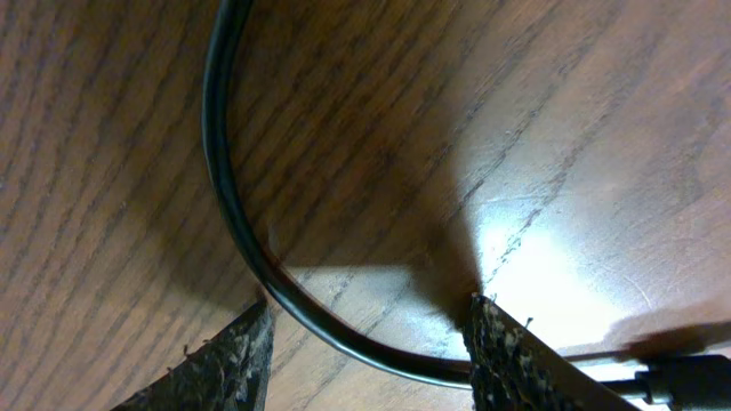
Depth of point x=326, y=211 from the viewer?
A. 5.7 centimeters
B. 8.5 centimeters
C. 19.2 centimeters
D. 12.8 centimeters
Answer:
B
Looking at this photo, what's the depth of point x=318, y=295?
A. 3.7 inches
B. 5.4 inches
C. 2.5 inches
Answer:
A
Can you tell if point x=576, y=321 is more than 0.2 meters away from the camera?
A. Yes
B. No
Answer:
B
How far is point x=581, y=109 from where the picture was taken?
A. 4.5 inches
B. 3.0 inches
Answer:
B
